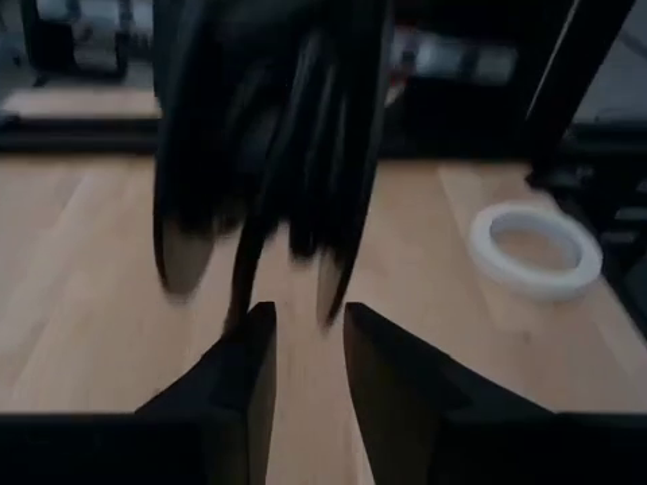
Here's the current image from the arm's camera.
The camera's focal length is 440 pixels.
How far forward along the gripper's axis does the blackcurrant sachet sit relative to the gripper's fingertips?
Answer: Not found.
